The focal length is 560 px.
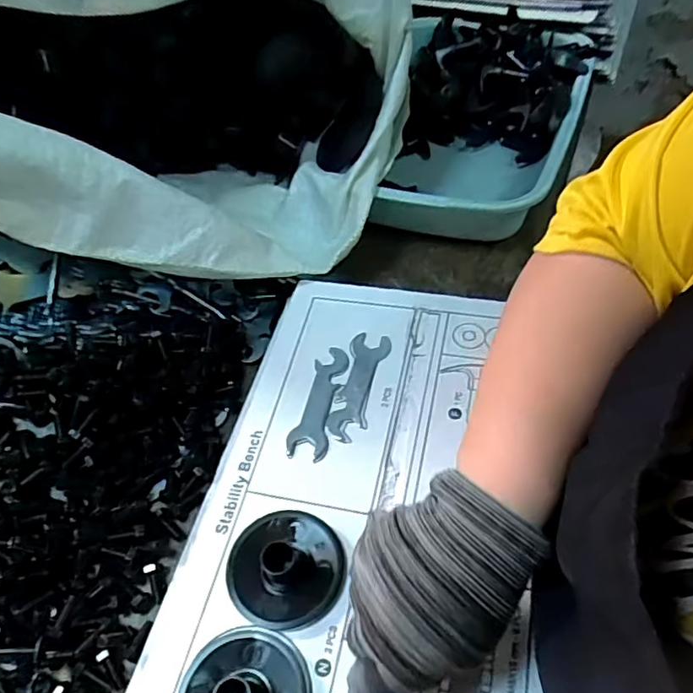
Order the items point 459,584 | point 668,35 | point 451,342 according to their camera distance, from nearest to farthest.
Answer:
point 459,584 < point 451,342 < point 668,35

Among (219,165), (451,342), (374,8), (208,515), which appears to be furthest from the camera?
(219,165)

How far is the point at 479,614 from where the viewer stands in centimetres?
24.3

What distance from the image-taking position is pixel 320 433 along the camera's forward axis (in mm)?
401

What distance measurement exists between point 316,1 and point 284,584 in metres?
0.477

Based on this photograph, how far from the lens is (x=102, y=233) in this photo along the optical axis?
0.427m

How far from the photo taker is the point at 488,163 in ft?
2.022

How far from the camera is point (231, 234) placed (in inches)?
18.49

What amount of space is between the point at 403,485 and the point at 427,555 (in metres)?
0.115

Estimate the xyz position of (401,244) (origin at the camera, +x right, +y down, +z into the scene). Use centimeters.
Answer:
(5.4, -9.8, 55.6)

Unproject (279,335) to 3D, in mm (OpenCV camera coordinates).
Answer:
(-55, -8, 469)

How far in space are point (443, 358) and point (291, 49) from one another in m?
0.325

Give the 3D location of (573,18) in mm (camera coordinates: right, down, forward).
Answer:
(253, -363, 649)

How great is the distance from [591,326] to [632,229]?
0.164 feet

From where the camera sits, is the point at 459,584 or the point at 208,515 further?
the point at 208,515

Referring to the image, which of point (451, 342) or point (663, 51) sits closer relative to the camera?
point (451, 342)

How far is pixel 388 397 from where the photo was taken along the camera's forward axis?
1.357 ft

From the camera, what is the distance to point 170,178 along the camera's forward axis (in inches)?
23.03

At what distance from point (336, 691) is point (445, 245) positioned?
15.49 inches

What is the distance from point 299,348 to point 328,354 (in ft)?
0.086

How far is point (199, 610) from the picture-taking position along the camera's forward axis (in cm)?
33.5

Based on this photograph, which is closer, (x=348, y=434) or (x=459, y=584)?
(x=459, y=584)

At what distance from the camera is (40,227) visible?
417mm
